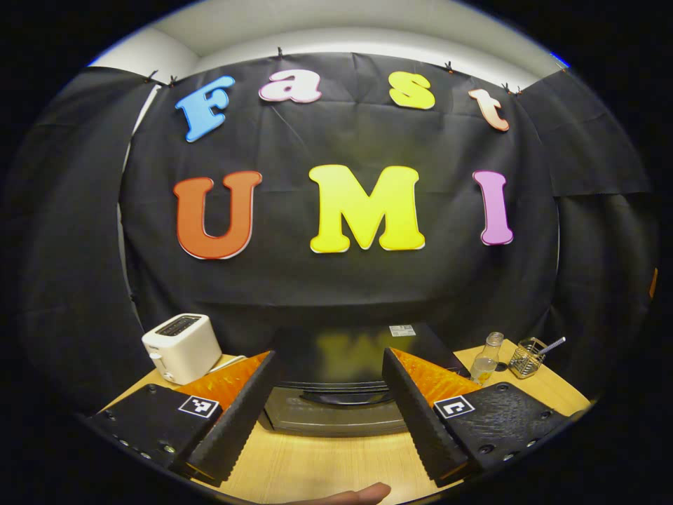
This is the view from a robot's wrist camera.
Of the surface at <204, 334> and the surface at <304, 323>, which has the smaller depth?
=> the surface at <204, 334>
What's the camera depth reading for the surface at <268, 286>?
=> 24.5 inches
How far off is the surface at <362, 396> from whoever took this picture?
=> 8.9 inches
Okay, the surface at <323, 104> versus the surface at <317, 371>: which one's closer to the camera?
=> the surface at <317, 371>
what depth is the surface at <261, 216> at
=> 24.3 inches
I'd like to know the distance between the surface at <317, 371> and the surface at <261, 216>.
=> 19.6 inches
